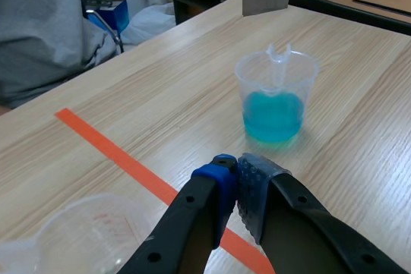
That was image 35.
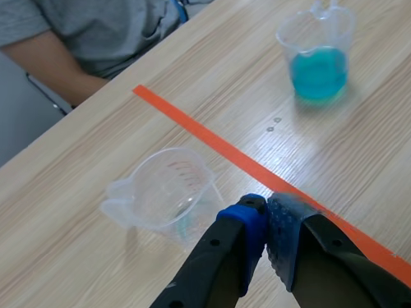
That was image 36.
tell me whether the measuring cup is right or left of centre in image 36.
right
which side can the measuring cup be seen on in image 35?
right
